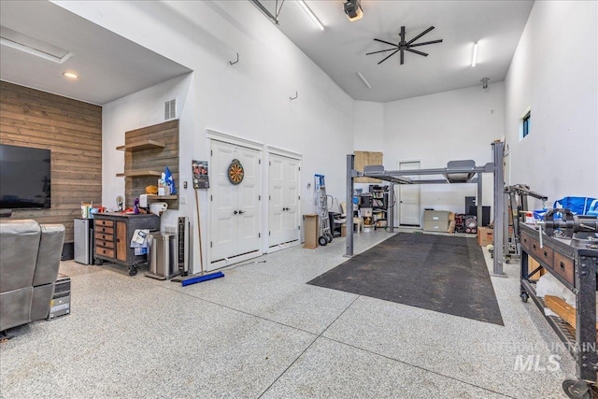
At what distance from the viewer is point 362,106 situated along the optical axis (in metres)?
10.4

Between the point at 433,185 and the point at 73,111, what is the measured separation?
10320 millimetres

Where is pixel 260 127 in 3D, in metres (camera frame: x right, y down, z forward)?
(-0.78, -1.45, 5.40)

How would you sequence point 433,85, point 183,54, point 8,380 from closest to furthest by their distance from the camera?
point 8,380, point 183,54, point 433,85

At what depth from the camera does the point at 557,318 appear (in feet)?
6.98

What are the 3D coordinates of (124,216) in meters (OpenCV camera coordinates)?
(-2.72, 0.26, 4.17)

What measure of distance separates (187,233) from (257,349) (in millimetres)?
2476

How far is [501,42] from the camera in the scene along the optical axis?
21.3 feet

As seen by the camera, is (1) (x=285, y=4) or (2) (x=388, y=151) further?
(2) (x=388, y=151)

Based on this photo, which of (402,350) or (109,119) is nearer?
(402,350)

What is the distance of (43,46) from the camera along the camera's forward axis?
361 centimetres

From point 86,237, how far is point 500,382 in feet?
19.5

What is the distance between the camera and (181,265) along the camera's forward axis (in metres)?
4.10

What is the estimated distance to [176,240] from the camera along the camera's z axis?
13.2 feet

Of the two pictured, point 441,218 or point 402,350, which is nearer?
point 402,350

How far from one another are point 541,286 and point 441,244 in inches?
177

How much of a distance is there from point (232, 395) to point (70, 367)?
1.26 metres

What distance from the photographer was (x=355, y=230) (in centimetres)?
930

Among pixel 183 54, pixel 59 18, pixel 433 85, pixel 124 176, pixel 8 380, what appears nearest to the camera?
pixel 8 380

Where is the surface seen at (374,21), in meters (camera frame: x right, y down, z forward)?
(1.60, -3.81, 5.70)

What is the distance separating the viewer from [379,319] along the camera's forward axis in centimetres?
266

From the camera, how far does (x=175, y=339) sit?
2293mm

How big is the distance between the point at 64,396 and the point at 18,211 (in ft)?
14.8
